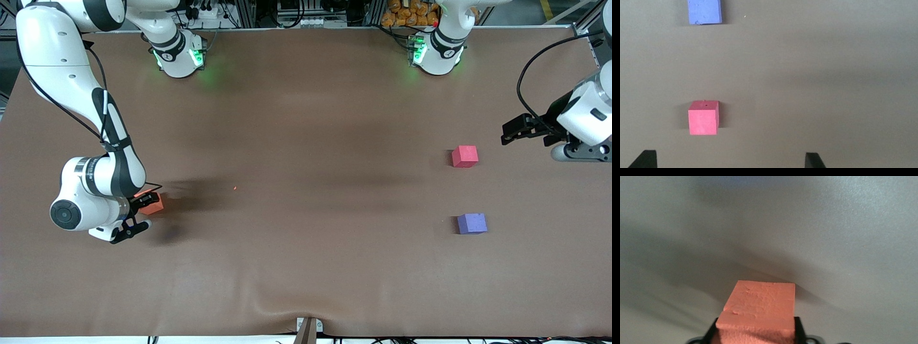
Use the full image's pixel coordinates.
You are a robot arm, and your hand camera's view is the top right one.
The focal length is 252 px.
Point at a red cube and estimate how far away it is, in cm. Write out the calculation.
Location: (704, 118)
Edges: (703, 100), (703, 135)
Apparent size = 135 − 100 = 35 px
Real size ≈ 7.8 cm
Depth = focal length × real size ÷ apparent size = 252 × 7.8 ÷ 35 = 56.2 cm
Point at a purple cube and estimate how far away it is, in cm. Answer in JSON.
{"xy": [704, 9], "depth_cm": 50.2}
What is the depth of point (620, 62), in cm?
58.0
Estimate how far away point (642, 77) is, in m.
0.589
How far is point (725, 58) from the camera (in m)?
0.581
